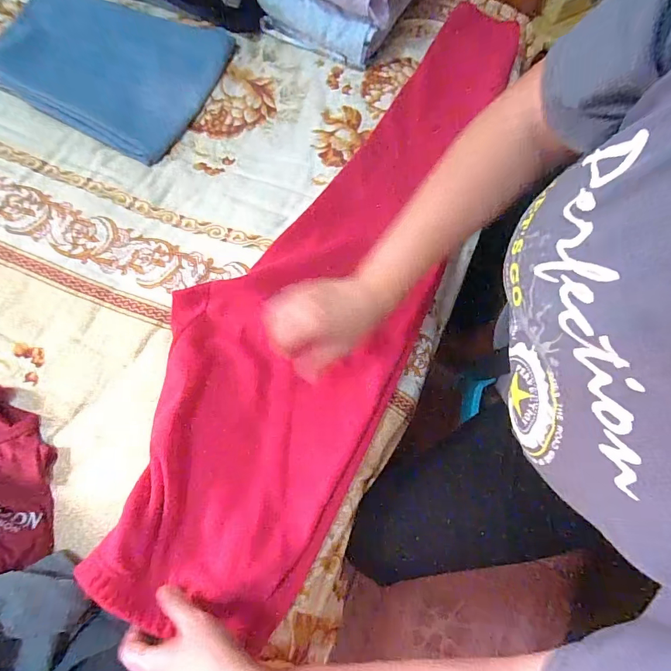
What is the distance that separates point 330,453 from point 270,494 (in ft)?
0.266

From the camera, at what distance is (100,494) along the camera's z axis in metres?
0.424

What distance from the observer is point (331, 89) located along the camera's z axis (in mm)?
672

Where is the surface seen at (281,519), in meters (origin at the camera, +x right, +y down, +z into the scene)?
(-0.058, 0.192, 0.404)

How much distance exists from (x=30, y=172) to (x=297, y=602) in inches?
26.35

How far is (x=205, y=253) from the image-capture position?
54.4cm

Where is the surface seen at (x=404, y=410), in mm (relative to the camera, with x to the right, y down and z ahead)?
(87, 98, 516)

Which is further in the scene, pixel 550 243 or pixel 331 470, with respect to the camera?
pixel 331 470

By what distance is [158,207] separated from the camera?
1.895ft

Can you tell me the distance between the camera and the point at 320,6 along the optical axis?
64.6 cm

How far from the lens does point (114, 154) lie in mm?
607

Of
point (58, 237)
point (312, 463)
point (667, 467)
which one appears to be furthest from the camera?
point (58, 237)

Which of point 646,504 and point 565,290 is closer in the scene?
point 646,504

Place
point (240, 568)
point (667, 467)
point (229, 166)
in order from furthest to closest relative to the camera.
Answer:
1. point (229, 166)
2. point (240, 568)
3. point (667, 467)

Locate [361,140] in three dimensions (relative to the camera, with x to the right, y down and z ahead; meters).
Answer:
(0.036, -0.290, 0.630)

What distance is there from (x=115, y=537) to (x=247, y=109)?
63.1cm

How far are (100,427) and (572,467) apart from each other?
47.5 centimetres

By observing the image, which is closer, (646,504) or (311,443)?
(646,504)

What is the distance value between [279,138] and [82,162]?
0.958 feet

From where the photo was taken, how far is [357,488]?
0.457 meters

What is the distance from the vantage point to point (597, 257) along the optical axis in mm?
256

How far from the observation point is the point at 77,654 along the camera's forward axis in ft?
1.127

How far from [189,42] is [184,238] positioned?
370mm
